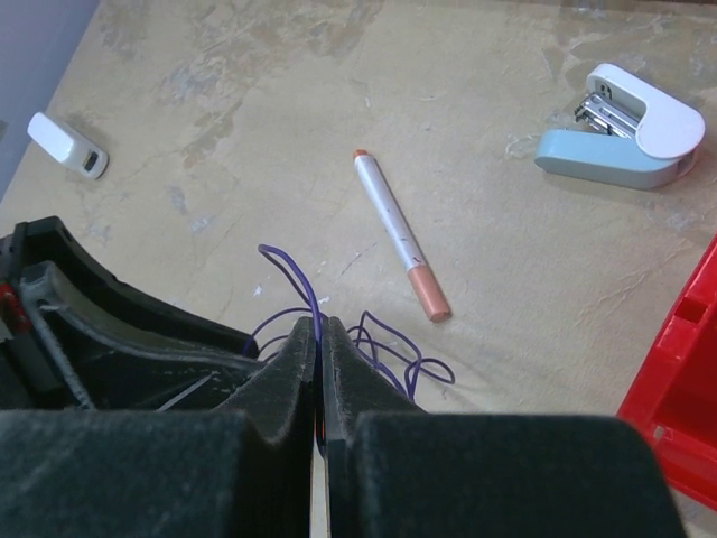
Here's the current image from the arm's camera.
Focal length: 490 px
[INFO] pixel (655, 161) z distance from camera (inches): 9.0
[INFO] camera range to pixel (352, 204) (inches): 12.7
[INFO] pixel (532, 393) vs pixel (336, 276) farther: pixel (336, 276)
